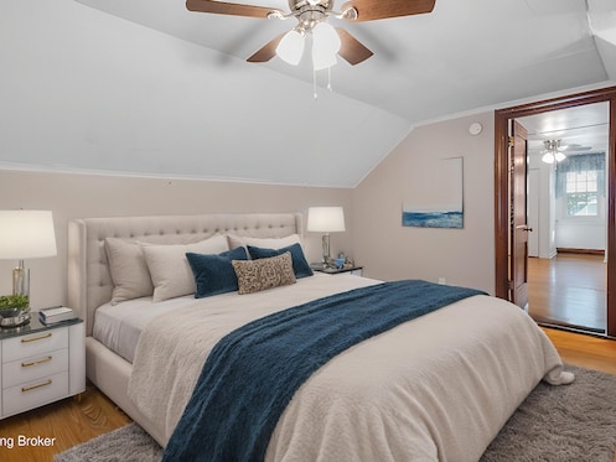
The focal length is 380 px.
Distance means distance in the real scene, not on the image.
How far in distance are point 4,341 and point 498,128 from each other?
4338 millimetres

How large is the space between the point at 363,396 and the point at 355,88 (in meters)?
2.85

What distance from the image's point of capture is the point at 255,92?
313 centimetres

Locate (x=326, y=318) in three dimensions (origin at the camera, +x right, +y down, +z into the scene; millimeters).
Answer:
(99, 451, 1963)

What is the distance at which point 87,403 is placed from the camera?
2.54 m

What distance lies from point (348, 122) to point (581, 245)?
7433 mm

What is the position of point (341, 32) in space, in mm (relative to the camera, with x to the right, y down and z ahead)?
(171, -993, 1912)

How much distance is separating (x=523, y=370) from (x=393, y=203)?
2938 mm

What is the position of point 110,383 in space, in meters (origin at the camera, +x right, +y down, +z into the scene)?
(-1.19, 0.92, 2.40)

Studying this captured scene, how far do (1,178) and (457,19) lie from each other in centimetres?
299

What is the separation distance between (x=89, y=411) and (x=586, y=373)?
10.8ft

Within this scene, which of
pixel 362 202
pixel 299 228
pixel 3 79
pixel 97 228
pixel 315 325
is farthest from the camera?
pixel 362 202

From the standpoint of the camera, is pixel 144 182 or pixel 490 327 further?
pixel 144 182

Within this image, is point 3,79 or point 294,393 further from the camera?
point 3,79

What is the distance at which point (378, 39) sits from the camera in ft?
8.04

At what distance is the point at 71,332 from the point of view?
248 cm

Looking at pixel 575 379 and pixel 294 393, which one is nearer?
pixel 294 393

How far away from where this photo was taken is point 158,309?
97.8 inches

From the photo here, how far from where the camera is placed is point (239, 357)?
1.63 metres

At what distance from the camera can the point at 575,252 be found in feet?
27.8

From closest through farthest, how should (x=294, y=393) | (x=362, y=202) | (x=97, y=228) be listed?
(x=294, y=393), (x=97, y=228), (x=362, y=202)

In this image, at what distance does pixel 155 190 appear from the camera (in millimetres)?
3278

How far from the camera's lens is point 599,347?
3.12 metres
